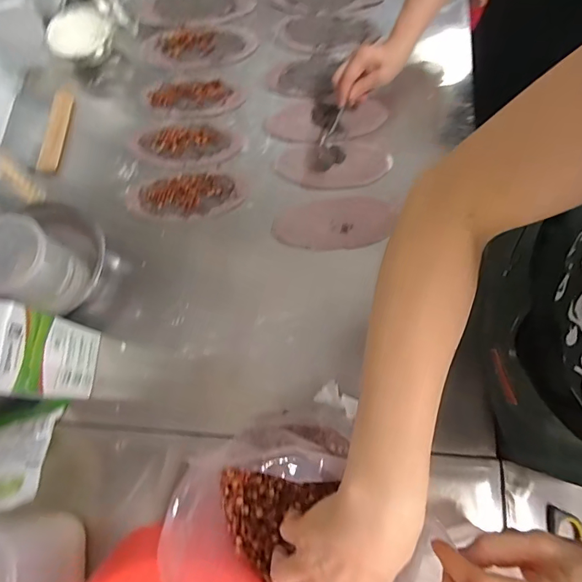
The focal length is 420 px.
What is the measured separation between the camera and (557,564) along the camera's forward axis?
0.864 ft

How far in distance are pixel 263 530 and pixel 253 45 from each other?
0.755m

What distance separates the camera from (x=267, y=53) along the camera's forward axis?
740 millimetres

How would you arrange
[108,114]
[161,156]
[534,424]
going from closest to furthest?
[534,424], [161,156], [108,114]

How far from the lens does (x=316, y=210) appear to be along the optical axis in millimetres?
649

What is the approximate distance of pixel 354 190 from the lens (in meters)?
0.654

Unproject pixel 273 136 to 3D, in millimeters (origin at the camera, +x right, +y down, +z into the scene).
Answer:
(-30, -260, 702)

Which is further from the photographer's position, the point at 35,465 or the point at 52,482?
the point at 52,482

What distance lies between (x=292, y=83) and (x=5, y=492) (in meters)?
0.707

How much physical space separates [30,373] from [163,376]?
280 millimetres

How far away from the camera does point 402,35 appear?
630 millimetres

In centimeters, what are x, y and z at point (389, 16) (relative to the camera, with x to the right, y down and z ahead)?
(18.3, -50.8, 76.8)

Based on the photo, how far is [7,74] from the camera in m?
0.712

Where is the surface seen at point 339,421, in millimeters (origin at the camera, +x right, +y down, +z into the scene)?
(61, 163, 525)

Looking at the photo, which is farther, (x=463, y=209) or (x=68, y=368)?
(x=68, y=368)

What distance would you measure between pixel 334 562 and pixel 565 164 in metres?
0.289

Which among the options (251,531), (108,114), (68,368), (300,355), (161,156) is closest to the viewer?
(251,531)

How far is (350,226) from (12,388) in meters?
0.481

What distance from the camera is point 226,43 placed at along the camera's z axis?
74.7cm

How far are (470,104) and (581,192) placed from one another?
0.545 metres

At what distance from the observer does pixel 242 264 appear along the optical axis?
64.9cm

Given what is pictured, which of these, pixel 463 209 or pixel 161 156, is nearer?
pixel 463 209

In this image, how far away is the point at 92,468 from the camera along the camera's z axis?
65.9 cm
